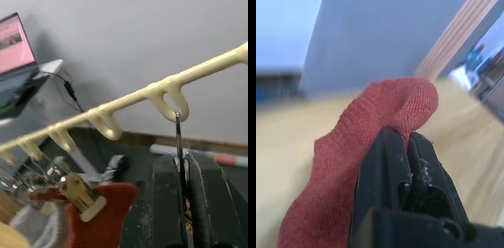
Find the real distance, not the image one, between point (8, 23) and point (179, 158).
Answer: ~129.4 cm.
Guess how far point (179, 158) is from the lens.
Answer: ~10.5 cm.
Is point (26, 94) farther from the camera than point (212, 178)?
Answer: Yes.
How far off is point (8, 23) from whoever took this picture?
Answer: ~120.9 cm.
